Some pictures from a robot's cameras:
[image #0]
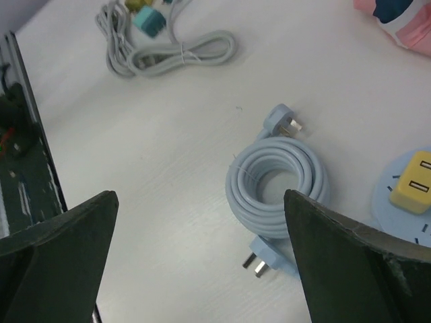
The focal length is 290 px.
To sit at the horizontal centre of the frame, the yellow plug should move left.
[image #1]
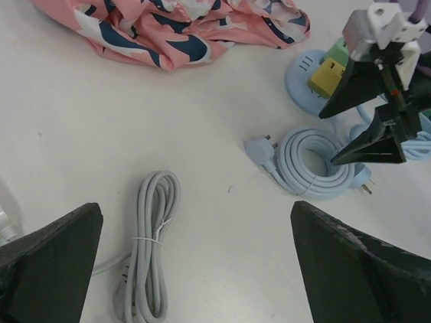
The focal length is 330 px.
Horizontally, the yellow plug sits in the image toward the right.
